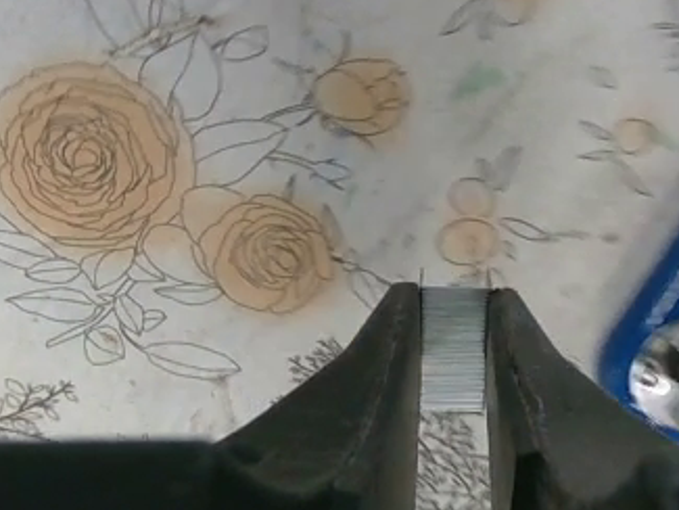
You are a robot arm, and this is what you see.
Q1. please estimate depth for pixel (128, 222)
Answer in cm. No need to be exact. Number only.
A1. 18

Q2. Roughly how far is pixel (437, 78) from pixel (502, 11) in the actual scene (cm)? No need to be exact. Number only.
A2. 2

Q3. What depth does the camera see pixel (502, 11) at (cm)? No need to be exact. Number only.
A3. 16

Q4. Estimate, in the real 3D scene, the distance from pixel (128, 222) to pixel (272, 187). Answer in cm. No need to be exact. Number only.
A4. 3

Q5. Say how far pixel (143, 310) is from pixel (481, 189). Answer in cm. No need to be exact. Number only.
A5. 8

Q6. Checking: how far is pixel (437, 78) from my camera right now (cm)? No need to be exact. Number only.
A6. 16

